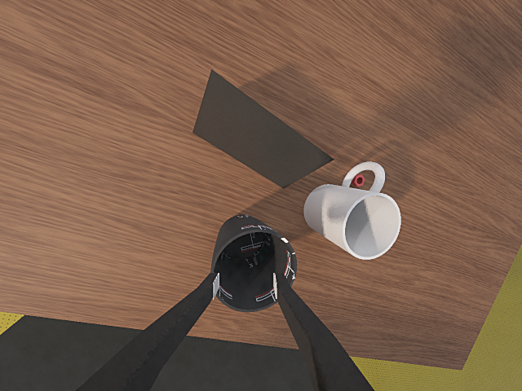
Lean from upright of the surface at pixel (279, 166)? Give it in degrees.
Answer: 30°
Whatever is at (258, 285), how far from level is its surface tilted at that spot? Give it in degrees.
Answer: 85°
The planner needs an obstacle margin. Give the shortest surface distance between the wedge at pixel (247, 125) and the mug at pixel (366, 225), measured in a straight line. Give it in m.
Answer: 0.038 m
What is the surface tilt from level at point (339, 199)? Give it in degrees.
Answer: 90°
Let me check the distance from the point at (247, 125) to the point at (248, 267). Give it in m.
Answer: 0.172 m
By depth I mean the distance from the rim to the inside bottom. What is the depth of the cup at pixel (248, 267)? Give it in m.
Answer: 0.089 m
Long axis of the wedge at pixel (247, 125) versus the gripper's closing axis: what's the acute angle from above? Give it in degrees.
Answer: 31°
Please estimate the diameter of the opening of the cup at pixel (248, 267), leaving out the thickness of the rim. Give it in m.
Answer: 0.077 m
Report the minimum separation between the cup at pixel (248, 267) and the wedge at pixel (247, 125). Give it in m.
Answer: 0.054 m
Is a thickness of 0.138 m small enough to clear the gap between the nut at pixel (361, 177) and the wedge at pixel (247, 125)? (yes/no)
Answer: no
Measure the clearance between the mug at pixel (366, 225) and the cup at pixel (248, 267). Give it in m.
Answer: 0.054 m
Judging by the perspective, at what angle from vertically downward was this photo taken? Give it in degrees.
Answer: 17°
